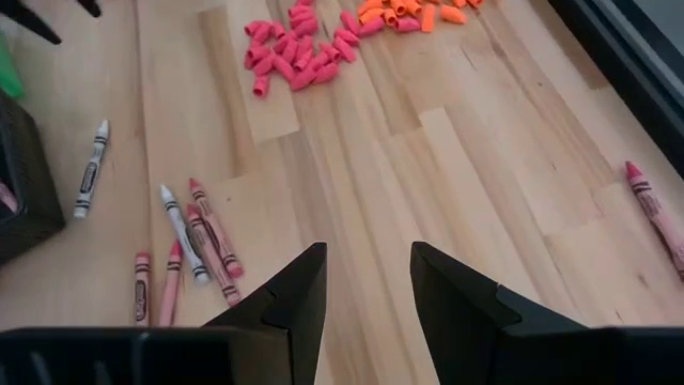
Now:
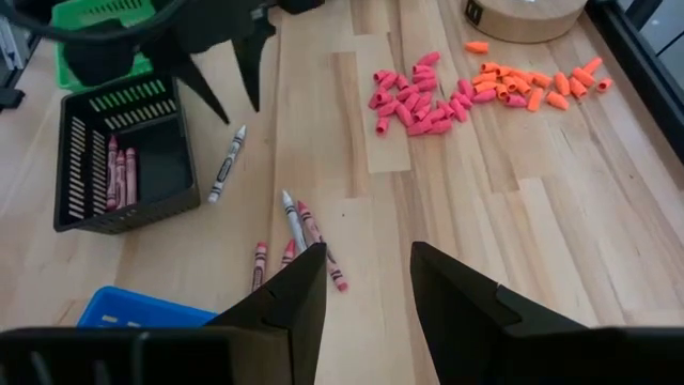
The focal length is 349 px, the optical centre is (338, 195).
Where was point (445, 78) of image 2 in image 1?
[327, 15]
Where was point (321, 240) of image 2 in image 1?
[211, 232]
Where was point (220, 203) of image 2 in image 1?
[90, 217]
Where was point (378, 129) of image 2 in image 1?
[256, 92]
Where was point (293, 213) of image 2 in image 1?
[173, 209]
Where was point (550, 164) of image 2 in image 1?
[452, 88]
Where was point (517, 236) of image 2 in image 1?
[424, 179]
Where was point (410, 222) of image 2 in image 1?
[305, 190]
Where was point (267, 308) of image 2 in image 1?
on the gripper
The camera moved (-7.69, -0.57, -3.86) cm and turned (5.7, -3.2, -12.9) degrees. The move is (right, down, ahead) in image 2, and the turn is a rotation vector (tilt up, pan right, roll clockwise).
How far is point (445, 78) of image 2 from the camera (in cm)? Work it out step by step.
Same point in image 1: (327, 15)
Lens distortion: small
With the camera's turn undone = (327, 15) rotated by (-5.7, 3.2, 12.9) degrees = (381, 60)
Parallax in x = 381 - 445 = -64 px
Pixels from centre = 381 - 338 = 43 px
Depth = (focal length * move right - pixels from centre * move ahead) / parallax = (349 * (-7.69) - 43 * (-3.86)) / (-64) = (-2683.81 - (-165.98)) / (-64) = -2517.83 / (-64) = 39.3 cm
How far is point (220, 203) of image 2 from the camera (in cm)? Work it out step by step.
Same point in image 1: (90, 217)
Lens distortion: small
With the camera's turn undone = (90, 217) rotated by (-5.7, 3.2, 12.9) degrees = (115, 198)
Parallax in x = 115 - 220 = -105 px
Pixels from centre = 115 - 338 = -223 px
Depth = (focal length * move right - pixels from centre * move ahead) / parallax = (349 * (-7.69) - (-223) * (-3.86)) / (-105) = (-2683.81 - 860.78) / (-105) = -3544.59 / (-105) = 33.8 cm
